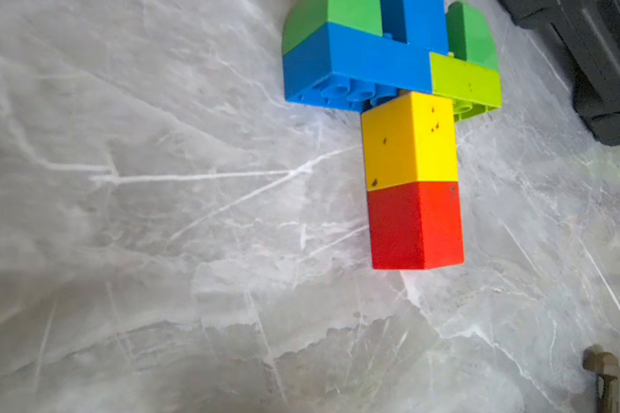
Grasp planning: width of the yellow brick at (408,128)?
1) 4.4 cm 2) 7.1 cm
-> 1)
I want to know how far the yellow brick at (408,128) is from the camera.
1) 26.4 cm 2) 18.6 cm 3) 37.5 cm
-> 2)
